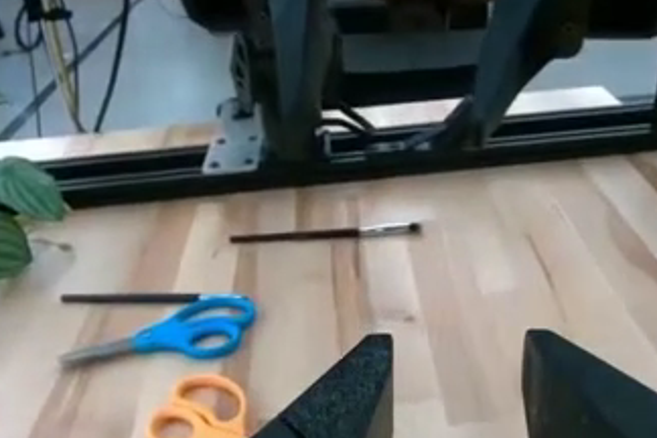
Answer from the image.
> tool tip to the orange scissors at pixel (x=217, y=436), distance please
27.5 centimeters
> lateral delta fingertips to the blue scissors at pixel (x=181, y=331)
left 15.1 centimeters
> What's the approach-axis offset to the blue scissors at pixel (x=181, y=331) from the fingertips?
28.4 centimeters
